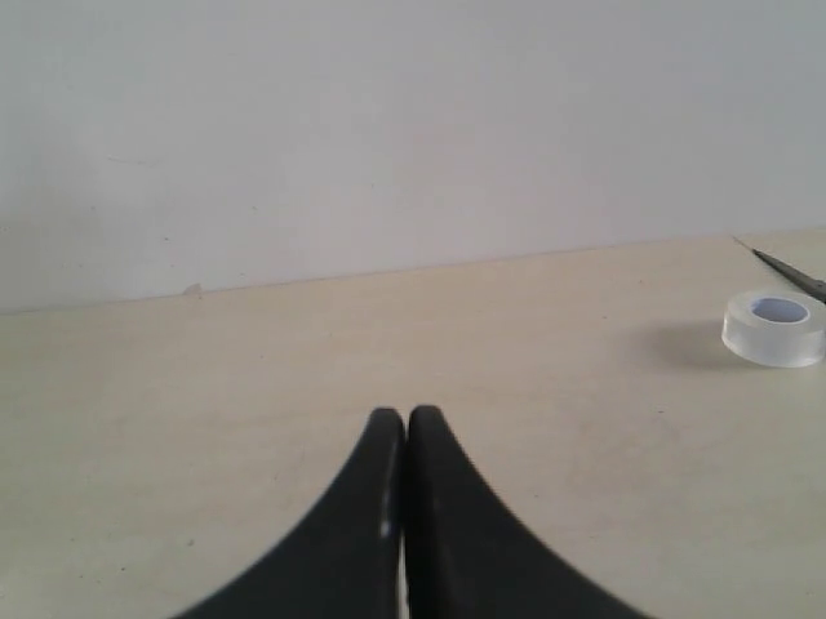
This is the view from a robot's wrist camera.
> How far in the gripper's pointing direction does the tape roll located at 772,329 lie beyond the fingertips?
roughly 31.2 centimetres
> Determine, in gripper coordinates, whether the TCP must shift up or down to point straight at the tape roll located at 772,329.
down
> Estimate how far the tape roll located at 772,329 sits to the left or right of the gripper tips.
right by 26.1 centimetres
